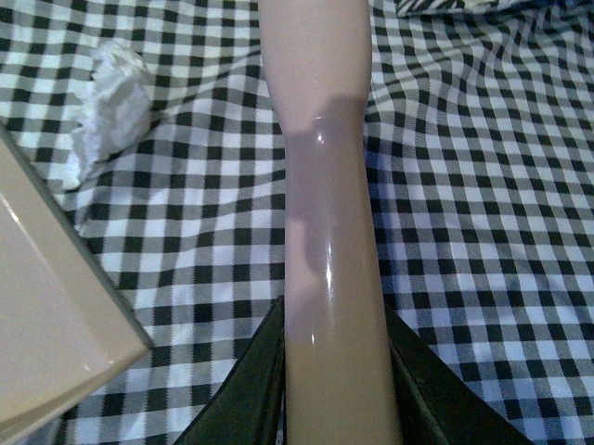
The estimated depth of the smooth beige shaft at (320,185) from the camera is 93 millimeters.
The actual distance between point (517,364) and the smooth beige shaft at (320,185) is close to 186 millimeters.
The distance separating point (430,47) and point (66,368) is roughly 324 millimeters.
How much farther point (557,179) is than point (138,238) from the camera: 62 millimeters.
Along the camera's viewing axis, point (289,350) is 82 millimeters out.
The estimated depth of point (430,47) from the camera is 293 millimeters.
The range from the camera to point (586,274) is 234 millimeters.
